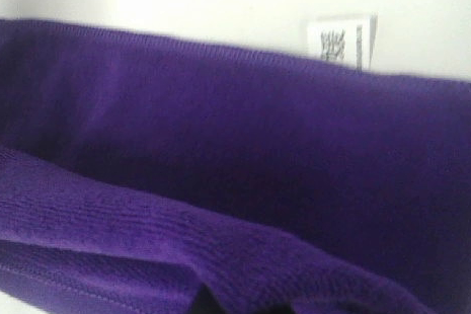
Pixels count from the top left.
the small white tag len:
2.7 centimetres
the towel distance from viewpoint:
21.9 centimetres
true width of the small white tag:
1.8 centimetres
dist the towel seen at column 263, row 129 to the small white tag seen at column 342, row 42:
4.8 centimetres
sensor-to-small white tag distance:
20.4 centimetres
